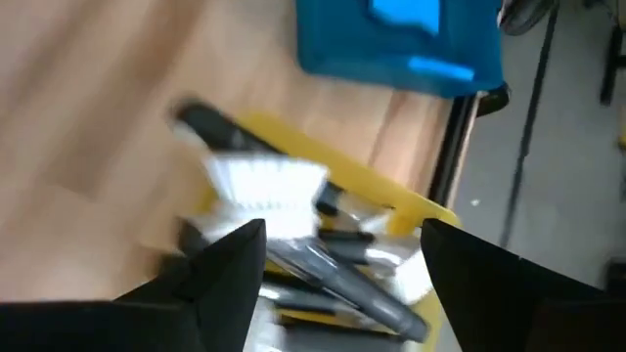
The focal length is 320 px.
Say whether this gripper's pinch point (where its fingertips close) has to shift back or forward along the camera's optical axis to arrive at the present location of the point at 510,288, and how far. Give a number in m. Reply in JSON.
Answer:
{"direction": "back", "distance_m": 0.044}

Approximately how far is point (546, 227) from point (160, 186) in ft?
7.616

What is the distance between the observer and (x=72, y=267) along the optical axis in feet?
0.791

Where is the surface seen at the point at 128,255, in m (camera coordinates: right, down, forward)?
(-0.156, 0.065, 0.258)

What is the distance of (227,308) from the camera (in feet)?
0.235

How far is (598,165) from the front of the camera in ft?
7.503

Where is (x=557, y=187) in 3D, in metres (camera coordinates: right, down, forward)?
(1.563, 0.073, 2.063)

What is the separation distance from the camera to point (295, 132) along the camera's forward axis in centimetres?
26.1

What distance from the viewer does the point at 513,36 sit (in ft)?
6.663

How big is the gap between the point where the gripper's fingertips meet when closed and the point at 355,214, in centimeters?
19.3

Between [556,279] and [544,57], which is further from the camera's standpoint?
[544,57]

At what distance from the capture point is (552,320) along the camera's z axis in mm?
55

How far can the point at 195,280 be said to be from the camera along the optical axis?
64 mm

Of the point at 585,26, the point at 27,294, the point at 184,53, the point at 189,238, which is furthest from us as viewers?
the point at 585,26

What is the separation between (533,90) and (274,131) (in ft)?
7.758

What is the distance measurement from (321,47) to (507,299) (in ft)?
0.913

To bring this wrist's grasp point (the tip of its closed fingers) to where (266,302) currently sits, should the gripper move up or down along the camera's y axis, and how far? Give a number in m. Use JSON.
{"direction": "down", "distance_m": 0.053}

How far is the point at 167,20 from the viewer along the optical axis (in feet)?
0.952

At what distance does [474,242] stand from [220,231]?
123 millimetres

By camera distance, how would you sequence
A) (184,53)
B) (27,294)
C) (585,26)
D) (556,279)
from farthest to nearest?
(585,26) > (184,53) > (27,294) > (556,279)

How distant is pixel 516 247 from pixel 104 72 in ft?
6.901

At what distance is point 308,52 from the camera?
31.5cm

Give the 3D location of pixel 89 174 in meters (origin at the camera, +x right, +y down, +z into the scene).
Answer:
(-0.184, -0.001, 0.252)

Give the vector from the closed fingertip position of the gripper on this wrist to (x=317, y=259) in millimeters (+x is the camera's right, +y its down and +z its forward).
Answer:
(-12, 35, 94)

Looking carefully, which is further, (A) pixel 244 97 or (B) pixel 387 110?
(B) pixel 387 110

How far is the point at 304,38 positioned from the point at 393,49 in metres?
0.135
